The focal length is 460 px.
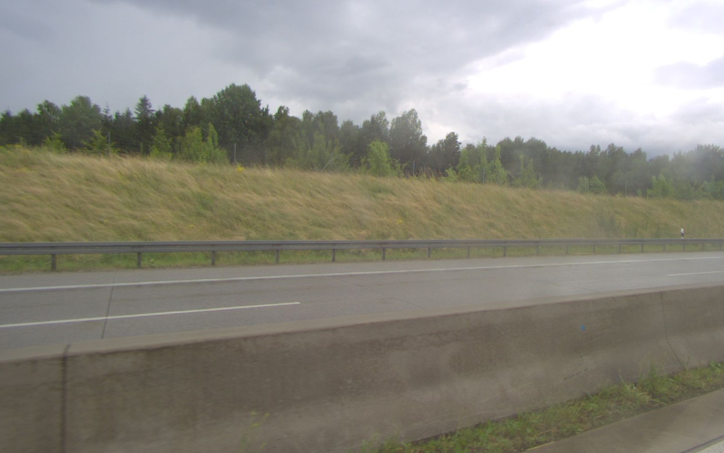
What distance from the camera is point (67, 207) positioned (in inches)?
706

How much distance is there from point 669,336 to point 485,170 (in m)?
30.3

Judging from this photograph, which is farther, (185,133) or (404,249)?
(185,133)

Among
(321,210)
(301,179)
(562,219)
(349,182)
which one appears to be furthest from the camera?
(562,219)

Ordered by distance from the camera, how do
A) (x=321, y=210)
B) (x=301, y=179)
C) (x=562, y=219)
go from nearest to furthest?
(x=321, y=210) → (x=301, y=179) → (x=562, y=219)

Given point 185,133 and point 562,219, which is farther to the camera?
point 562,219

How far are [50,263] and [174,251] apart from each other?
4407mm

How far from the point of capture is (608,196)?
115 feet

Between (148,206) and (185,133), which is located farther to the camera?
(185,133)

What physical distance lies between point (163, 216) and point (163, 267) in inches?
238

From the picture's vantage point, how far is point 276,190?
22686 millimetres

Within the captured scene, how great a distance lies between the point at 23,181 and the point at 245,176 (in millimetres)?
8336

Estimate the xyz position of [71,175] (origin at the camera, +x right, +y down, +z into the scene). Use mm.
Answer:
(-11570, -1997, 19599)

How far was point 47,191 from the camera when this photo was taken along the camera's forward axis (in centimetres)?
1814

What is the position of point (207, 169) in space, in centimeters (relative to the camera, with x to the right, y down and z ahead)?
(-726, -260, 2268)

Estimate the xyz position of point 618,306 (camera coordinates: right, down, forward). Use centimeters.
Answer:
(240, 72, 416)

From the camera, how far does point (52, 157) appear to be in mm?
20384

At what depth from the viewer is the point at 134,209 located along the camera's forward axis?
18.7 metres

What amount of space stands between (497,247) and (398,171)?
7.89 meters

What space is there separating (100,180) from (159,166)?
247 cm

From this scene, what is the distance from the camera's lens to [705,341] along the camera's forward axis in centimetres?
455

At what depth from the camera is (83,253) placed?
16028 millimetres

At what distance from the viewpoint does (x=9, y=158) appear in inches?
765
